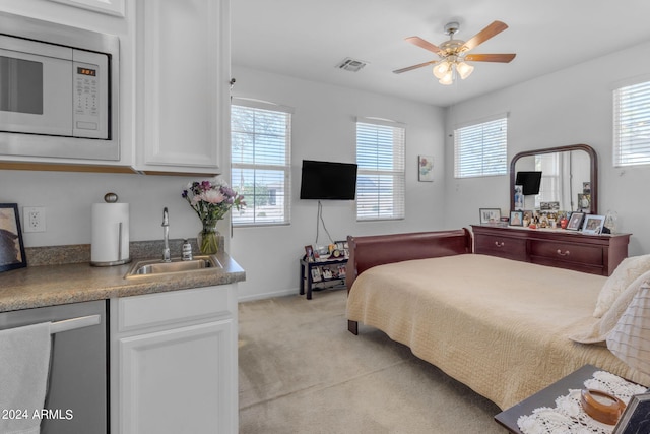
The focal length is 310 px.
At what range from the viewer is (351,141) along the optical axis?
4586 millimetres

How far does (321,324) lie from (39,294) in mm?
2444

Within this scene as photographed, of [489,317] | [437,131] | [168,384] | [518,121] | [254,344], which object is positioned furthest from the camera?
[437,131]

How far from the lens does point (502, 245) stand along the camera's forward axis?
160 inches

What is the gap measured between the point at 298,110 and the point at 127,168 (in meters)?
2.96

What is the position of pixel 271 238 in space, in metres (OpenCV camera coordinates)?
(-0.70, 0.28, 4.10)

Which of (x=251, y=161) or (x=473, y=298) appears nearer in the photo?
(x=473, y=298)

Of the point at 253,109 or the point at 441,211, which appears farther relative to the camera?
the point at 441,211

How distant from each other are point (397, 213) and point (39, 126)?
4.46 meters

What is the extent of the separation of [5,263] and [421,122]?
518cm

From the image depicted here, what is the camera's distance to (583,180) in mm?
3691

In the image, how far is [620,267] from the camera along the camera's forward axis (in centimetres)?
169

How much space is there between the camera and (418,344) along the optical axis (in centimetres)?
213

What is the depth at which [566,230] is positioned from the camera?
361cm

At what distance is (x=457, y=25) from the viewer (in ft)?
9.27

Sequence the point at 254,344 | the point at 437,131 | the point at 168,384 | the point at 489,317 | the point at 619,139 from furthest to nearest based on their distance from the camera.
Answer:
the point at 437,131
the point at 619,139
the point at 254,344
the point at 489,317
the point at 168,384

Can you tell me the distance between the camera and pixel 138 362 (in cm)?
125

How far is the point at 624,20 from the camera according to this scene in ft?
9.15

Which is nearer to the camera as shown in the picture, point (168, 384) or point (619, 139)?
point (168, 384)

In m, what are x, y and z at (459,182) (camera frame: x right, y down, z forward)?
(2.24, -0.58, 5.23)

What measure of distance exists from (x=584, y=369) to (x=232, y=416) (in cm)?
143

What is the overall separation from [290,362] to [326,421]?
706 millimetres

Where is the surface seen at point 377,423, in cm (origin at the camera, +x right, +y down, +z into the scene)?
(30, 118, 179)
